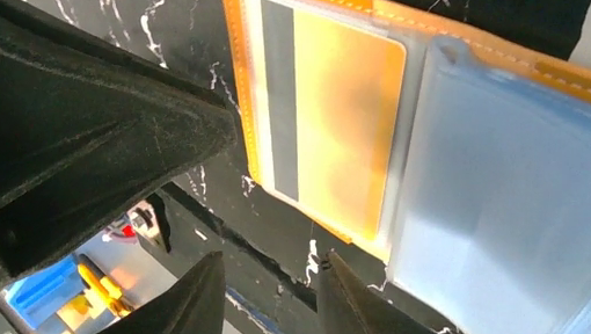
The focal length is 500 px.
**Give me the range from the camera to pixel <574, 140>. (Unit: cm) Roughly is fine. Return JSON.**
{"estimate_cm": 11}

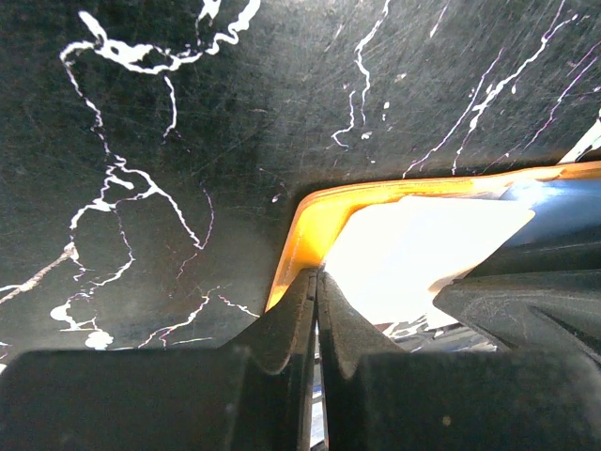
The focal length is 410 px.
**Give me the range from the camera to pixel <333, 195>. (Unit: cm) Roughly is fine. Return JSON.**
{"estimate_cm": 11}

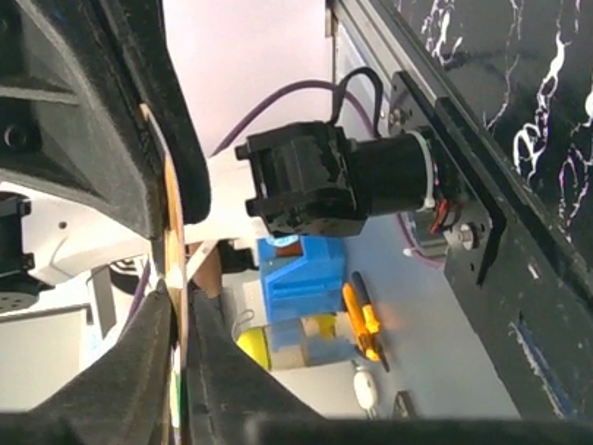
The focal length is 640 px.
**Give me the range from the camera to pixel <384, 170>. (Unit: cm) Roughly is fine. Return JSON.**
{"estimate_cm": 50}

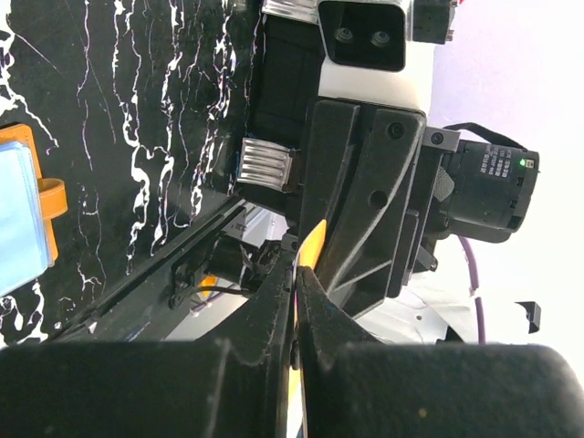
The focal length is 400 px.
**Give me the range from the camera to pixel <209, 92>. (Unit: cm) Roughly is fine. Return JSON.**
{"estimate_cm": 43}

